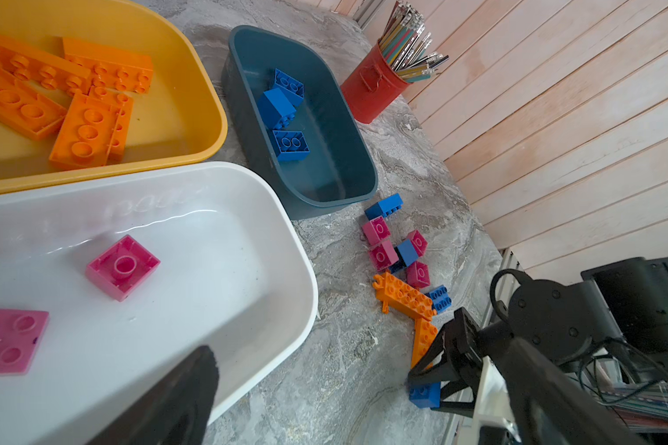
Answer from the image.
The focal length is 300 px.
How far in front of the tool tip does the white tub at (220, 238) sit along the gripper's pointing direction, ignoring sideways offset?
around 18.4 centimeters
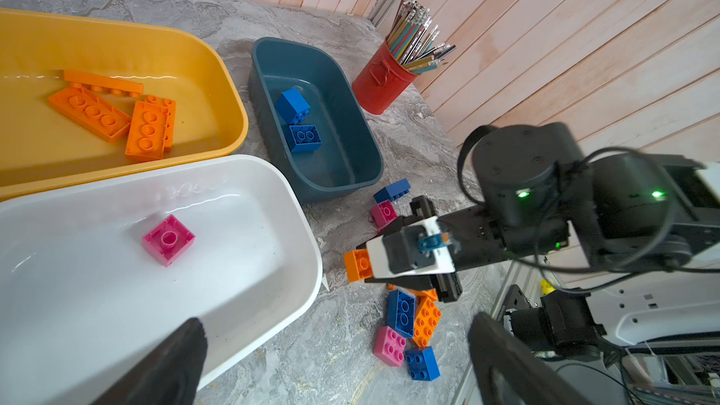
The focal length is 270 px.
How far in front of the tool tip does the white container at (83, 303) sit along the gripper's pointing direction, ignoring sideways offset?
around 9.5 centimeters
